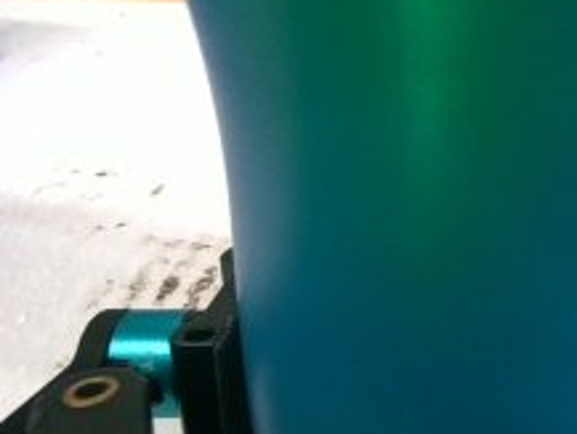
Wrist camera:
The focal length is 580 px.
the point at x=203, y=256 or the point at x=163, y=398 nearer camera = the point at x=163, y=398
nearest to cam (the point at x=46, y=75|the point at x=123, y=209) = the point at x=123, y=209
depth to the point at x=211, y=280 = 7.9 inches
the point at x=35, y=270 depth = 8.7 inches
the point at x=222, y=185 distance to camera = 9.7 inches
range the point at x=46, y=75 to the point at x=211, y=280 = 8.8 inches
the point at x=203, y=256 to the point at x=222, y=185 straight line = 1.8 inches
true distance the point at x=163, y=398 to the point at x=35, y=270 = 6.2 inches
